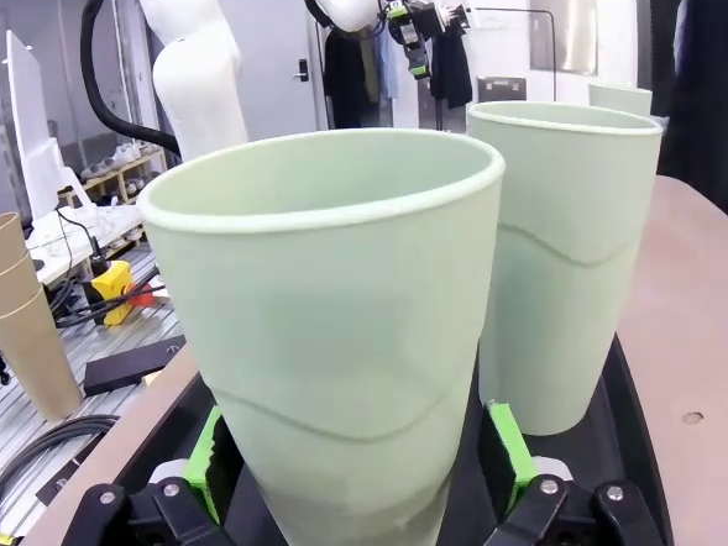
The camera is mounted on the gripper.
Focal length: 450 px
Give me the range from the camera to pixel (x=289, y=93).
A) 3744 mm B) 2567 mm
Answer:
A
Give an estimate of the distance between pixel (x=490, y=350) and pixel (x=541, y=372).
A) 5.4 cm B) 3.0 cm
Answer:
B
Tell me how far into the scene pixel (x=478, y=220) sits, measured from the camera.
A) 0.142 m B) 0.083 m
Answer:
B
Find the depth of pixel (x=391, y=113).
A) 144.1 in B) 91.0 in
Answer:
A
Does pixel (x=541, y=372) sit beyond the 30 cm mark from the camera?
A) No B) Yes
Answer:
A
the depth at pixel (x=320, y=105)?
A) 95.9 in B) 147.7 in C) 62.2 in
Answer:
B
